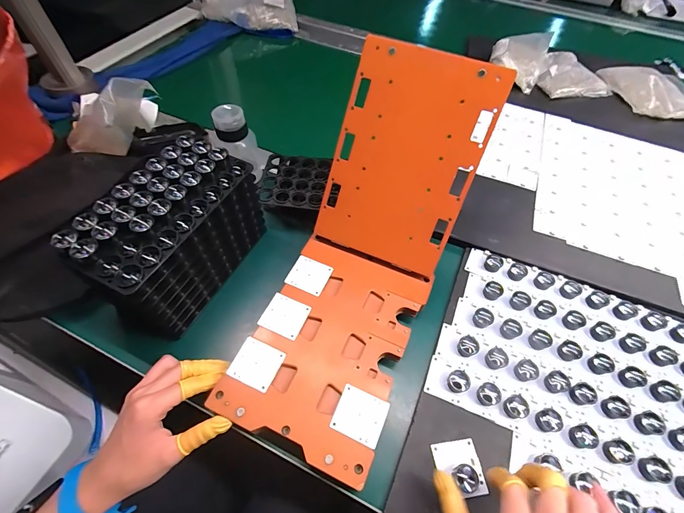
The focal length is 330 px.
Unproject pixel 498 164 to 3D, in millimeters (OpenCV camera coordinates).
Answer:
(265, -156, 556)

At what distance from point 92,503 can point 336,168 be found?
0.409 meters

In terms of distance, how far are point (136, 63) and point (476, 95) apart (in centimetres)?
74.7

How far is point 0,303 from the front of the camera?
40.7cm

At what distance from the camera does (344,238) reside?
0.424 meters

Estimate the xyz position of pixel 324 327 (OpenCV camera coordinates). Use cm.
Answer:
(-2.0, 8.2, 37.6)

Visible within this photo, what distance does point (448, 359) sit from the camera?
38.6cm

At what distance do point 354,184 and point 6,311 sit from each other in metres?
0.434

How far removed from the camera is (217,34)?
0.784m

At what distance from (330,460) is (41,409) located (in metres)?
0.401

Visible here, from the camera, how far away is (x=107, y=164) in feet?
1.660

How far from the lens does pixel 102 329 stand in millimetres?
398

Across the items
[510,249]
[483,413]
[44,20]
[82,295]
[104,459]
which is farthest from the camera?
[44,20]

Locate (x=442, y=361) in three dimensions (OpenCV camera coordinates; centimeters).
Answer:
(11.8, 12.3, 38.4)

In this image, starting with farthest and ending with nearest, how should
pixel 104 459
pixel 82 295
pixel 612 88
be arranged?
pixel 612 88
pixel 82 295
pixel 104 459

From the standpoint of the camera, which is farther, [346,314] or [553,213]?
[553,213]

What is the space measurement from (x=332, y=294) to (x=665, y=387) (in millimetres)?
384

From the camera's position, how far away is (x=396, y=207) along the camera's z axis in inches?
15.47

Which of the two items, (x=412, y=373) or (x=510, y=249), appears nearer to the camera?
(x=412, y=373)

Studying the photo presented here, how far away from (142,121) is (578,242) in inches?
28.30

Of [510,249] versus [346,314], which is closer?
[346,314]

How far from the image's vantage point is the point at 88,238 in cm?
30.7

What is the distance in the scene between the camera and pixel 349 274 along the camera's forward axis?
41.4 centimetres
